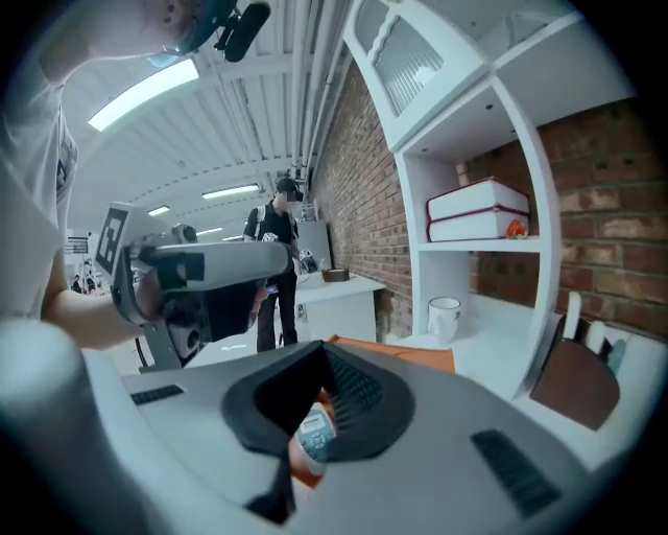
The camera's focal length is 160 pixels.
> What's the distance to the point at <327, 181> from the camera position?
2.10 m.
> Which one is deeper in the image, the point at <297, 303> or the point at <285, 169>?
The point at <285, 169>.
> the camera and the point at <183, 206> more than 6.1 m apart? (yes/no)
No.
> What is the distance between the camera and the point at <387, 351>?
0.27 m.
> What's the spatial distance between the point at <387, 351> and the point at <221, 192>?
3.64 m.
> How far off is the point at <321, 190> from whoever took this picture?
2.48 m.
> Let me know whether the point at <221, 192> is farther from the camera than 5 m. (yes/no)
No.
> Judging from the image, how far is the point at <327, 181> from the point at <285, 169>?
1.24 m.
